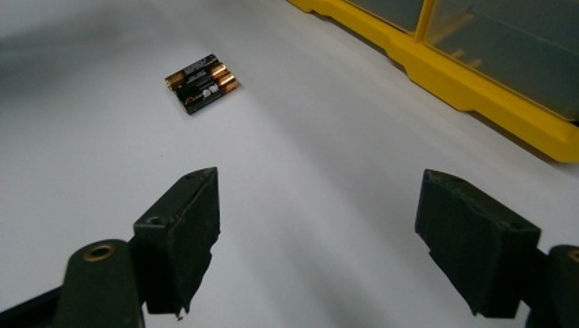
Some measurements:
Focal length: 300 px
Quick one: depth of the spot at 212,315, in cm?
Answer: 16.0 cm
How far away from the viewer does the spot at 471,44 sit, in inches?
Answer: 7.8 in
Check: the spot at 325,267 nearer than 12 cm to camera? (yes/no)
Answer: no
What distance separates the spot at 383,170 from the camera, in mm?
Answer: 198 mm
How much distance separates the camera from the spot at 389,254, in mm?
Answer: 167 mm
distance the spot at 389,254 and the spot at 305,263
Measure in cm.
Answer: 4.8 cm
